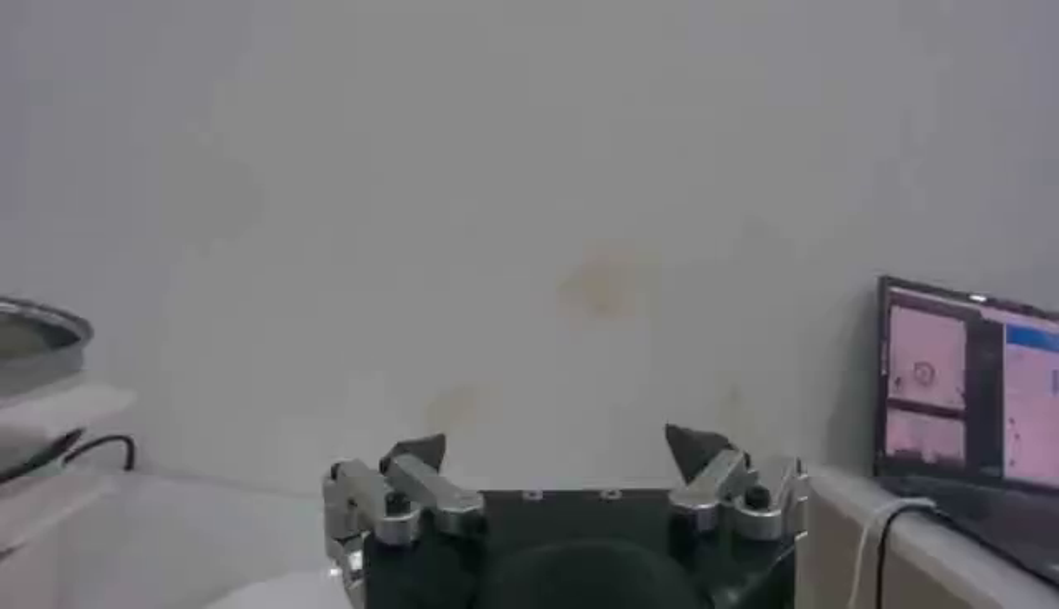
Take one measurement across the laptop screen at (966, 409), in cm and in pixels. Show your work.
Actual size ≈ 22.4 cm
Edges: (965, 480), (970, 293)
Size in pixels = √((970 − 965)² + (480 − 293)²) = 187 px
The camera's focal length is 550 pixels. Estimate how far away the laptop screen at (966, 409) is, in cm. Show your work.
Depth = focal length × actual size / size in pixels = 550 × 22.4 / 187 = 65.9 cm
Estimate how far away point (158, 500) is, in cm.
57.9
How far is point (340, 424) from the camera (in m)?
0.638
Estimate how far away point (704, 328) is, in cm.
66.1
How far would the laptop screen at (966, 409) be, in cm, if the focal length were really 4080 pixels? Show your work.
Depth = focal length × actual size / size in pixels = 4080 × 22.4 / 187 = 488.7 cm
